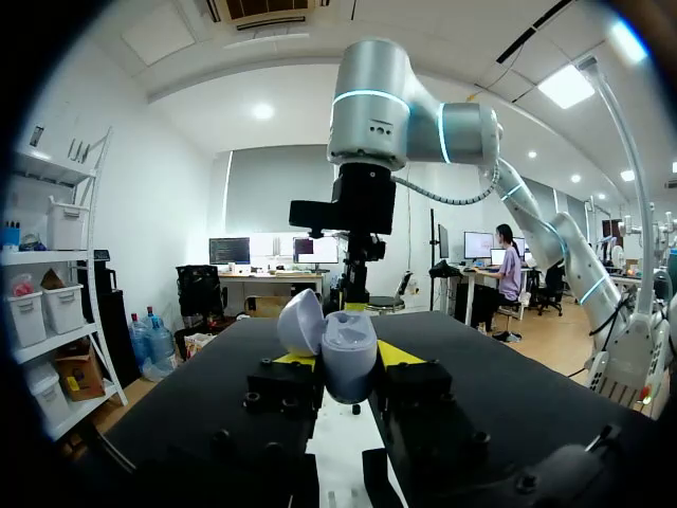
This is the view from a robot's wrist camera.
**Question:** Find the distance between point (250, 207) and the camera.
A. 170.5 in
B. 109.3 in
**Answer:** B

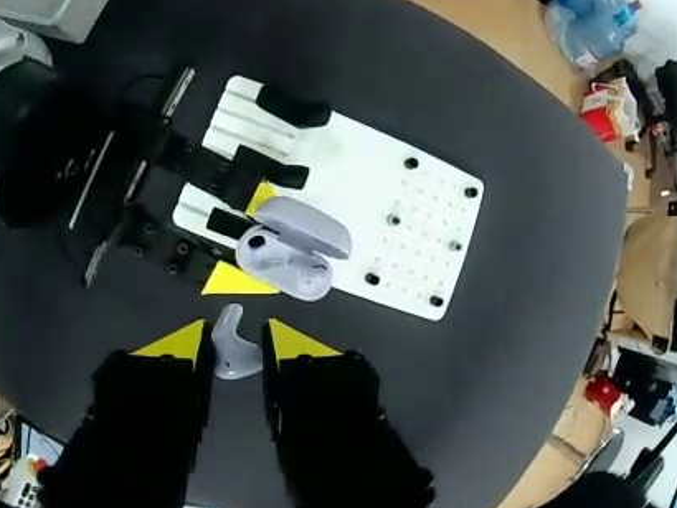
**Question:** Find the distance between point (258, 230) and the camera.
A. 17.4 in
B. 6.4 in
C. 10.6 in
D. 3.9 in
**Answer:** B

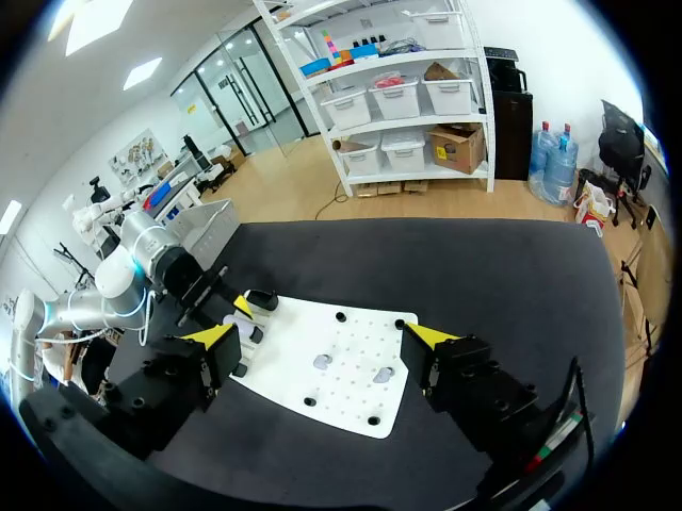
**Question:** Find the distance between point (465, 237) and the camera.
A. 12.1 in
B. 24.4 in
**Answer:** A

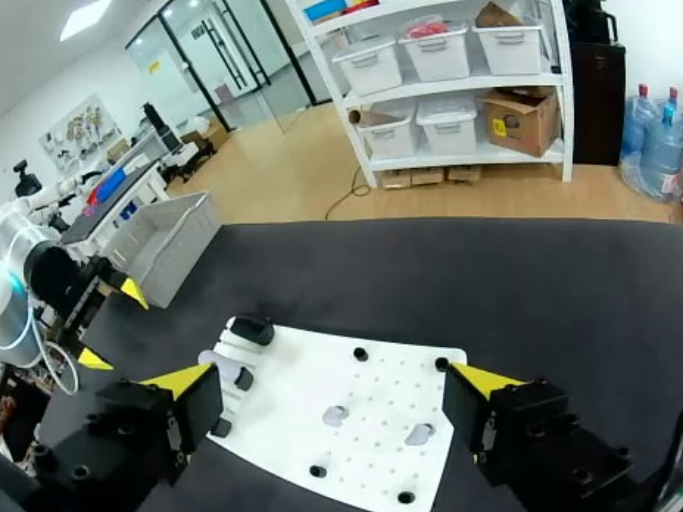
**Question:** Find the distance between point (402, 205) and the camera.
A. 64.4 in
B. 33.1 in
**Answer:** A

